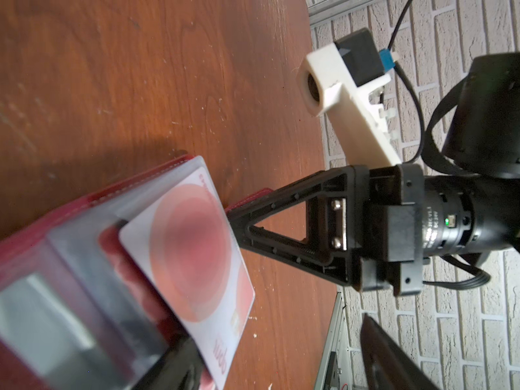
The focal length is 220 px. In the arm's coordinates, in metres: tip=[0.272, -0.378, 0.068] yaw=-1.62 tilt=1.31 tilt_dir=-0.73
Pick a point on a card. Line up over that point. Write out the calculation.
Card: pixel (190, 228)
Spot straight below the gripper: (226, 326)
Gap right in the picture ≈ -0.030 m
Gap up in the picture ≈ 0.038 m
Picture right, in the arm's axes = (cos(yaw), sin(yaw)) = (cos(-1.62), sin(-1.62)) = (-0.049, -0.999)
Picture up, in the arm's axes = (-sin(yaw), cos(yaw)) = (0.999, -0.049)
Move = gap right * picture right + gap up * picture up = -0.030 * (-0.049, -0.999) + 0.038 * (0.999, -0.049) = (0.039, 0.028) m
Goal = tip + move = (0.272, -0.378) + (0.039, 0.028) = (0.311, -0.350) m
Distance to move = sqrt(0.039^2 + 0.028^2) = 0.048 m
Lined up to begin with (within 0.02 m)? 0.048 >= 0.02, so no
